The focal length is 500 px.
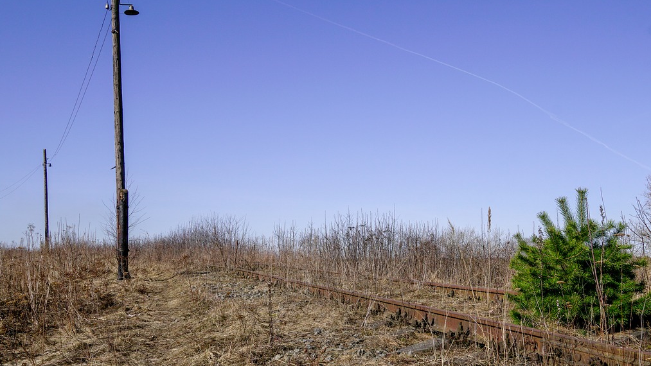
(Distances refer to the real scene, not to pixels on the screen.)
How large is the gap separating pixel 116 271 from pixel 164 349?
10.8 meters

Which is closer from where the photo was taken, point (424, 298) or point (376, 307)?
point (376, 307)

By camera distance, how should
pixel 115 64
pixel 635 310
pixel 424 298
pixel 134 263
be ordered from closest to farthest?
pixel 635 310, pixel 424 298, pixel 115 64, pixel 134 263

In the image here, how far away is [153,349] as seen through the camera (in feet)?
20.6

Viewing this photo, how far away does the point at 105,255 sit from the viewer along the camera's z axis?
18849mm

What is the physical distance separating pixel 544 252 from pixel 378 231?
864cm

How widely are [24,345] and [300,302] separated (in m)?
3.86

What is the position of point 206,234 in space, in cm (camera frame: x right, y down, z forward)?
(-619, 272, 2650)

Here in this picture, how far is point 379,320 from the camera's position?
6.54 metres

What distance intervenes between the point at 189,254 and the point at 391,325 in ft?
50.9

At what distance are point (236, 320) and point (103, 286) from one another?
5.36 m

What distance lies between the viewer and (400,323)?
6.30 meters

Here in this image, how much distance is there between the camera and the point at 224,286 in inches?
447

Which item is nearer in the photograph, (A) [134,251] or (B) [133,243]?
(A) [134,251]

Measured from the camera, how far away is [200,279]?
1286cm

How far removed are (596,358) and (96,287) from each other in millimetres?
8950

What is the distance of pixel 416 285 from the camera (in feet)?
33.0

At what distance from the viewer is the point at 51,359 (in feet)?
18.9

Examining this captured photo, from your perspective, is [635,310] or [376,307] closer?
[635,310]

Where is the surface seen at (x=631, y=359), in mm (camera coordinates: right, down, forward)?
(2308, 1338, 3627)

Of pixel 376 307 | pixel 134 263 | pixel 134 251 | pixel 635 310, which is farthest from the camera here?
pixel 134 251

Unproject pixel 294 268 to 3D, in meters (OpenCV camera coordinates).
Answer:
(-0.84, 2.33, 13.55)

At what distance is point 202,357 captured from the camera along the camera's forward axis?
17.4ft
